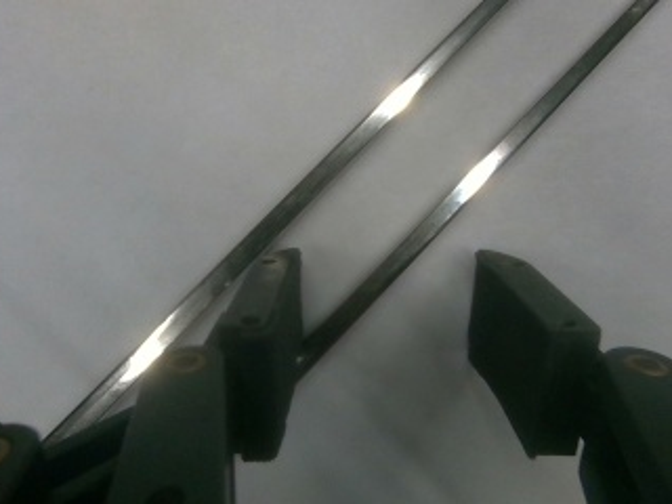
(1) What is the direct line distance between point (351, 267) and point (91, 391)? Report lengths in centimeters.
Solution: Approx. 7.1 centimeters.
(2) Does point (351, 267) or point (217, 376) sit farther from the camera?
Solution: Point (351, 267).
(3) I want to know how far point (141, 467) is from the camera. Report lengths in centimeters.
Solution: Approx. 4.8 centimeters.
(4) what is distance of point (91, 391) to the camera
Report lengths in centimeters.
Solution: Approx. 11.3 centimeters.
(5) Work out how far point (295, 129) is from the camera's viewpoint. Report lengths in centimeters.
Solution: Approx. 10.7 centimeters.
